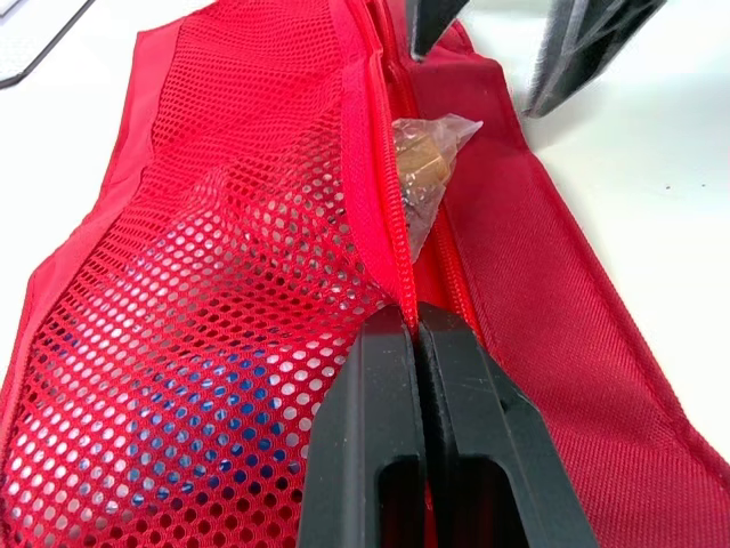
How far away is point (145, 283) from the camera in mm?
129

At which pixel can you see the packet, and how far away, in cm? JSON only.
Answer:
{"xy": [426, 171], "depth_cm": 12.7}

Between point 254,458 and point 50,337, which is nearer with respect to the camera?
point 254,458

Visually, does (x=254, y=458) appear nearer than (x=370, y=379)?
No

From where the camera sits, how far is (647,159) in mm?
130

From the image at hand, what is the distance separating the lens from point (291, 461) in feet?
0.302

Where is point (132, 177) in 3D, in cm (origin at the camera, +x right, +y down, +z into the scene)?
(-9.8, -4.2, 18.5)

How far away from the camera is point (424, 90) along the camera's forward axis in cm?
16.0

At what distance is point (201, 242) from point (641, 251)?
12.0cm

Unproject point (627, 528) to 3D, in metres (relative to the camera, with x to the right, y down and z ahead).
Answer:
(0.050, 0.048, 0.085)

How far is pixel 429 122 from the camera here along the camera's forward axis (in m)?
0.147

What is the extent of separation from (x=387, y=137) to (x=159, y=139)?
0.381 ft

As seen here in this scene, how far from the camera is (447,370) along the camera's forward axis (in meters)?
0.066

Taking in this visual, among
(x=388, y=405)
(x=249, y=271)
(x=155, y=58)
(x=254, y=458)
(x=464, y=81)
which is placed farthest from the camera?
(x=155, y=58)

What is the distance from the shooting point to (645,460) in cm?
9.1

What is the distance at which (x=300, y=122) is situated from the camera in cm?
15.5

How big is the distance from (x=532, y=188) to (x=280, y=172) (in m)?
0.077

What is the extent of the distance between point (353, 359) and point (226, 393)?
0.043m
